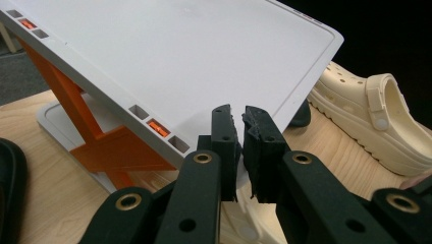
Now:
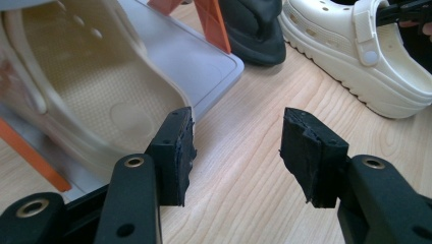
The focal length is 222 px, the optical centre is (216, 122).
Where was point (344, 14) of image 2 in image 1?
[358, 87]
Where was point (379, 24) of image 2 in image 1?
[388, 97]
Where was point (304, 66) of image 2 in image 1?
[325, 125]
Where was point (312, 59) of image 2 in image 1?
[331, 118]
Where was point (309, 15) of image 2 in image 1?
[329, 84]
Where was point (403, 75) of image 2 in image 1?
[410, 137]
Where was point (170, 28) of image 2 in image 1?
hidden
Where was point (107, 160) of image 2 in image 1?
hidden
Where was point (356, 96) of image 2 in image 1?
[370, 153]
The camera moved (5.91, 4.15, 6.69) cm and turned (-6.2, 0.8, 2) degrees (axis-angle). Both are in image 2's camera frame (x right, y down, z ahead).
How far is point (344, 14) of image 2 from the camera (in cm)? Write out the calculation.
Match in image 1: (358, 87)
Lens distortion: small
With the camera's turn undone = (358, 87) rotated by (6.2, -0.8, -2) degrees = (355, 57)
Disparity in y = 57 − 14 = 43 px
Pixels from centre = 57 − 122 = -65 px
Depth = (focal length × move down − pixels from centre × move ahead) / disparity = (222 × 4.15 − (-65) × 6.69) / 43 = (921.3 − (-434.85)) / 43 = 1356.15 / 43 = 31.5 cm
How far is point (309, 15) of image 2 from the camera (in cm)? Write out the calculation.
Match in image 1: (329, 84)
Lens distortion: small
With the camera's turn undone = (329, 84) rotated by (6.2, -0.8, -2) degrees = (326, 55)
Disparity in y = 55 − 15 = 40 px
Pixels from centre = 55 − 122 = -67 px
Depth = (focal length × move down − pixels from centre × move ahead) / disparity = (222 × 4.15 − (-67) × 6.69) / 40 = (921.3 − (-448.23)) / 40 = 1369.53 / 40 = 34.2 cm
